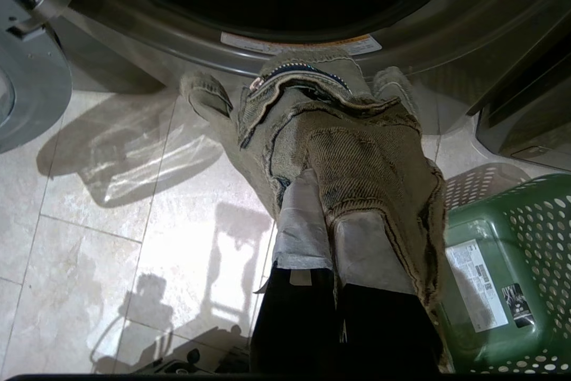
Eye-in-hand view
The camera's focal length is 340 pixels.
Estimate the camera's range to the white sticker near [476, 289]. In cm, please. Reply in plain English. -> The camera is 73.2 centimetres from the white sticker near [476, 289].
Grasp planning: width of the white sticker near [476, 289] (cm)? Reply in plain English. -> Just about 7.0 centimetres.
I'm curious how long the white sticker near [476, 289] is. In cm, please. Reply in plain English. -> Around 18.9 centimetres long.
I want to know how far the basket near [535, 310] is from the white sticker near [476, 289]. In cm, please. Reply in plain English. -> Somewhere around 11.4 centimetres.
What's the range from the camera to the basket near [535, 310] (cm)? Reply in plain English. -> The camera is 69.5 centimetres from the basket near [535, 310].
